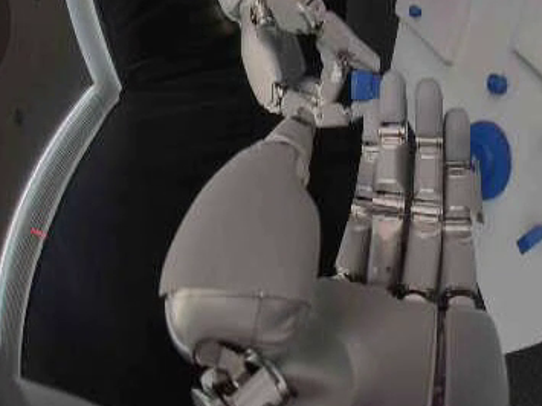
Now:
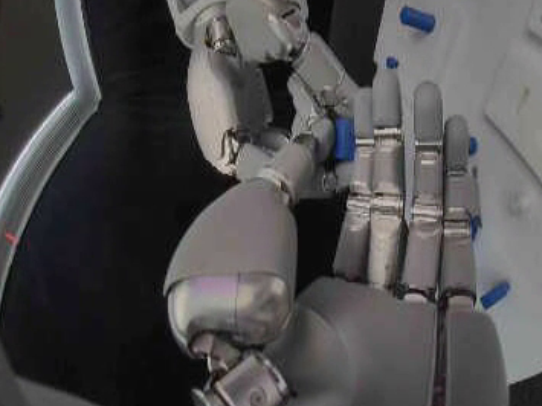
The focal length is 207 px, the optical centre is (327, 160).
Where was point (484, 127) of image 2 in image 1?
[514, 61]
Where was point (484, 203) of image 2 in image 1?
[519, 142]
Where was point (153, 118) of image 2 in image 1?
[178, 100]
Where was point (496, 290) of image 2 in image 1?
[533, 233]
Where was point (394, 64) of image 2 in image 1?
[417, 13]
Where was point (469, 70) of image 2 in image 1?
[495, 8]
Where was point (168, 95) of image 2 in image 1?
[191, 76]
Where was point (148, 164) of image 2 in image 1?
[176, 143]
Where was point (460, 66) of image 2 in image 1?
[485, 4]
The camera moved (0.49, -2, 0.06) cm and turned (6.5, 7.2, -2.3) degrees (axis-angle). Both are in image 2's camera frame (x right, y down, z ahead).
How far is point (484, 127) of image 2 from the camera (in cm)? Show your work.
Match in image 1: (514, 61)
Lens distortion: too large to triangulate
Estimated depth ~ 14.1 cm
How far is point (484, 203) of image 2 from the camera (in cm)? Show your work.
Match in image 1: (519, 142)
Lens distortion: too large to triangulate
Estimated depth ~ 14.4 cm
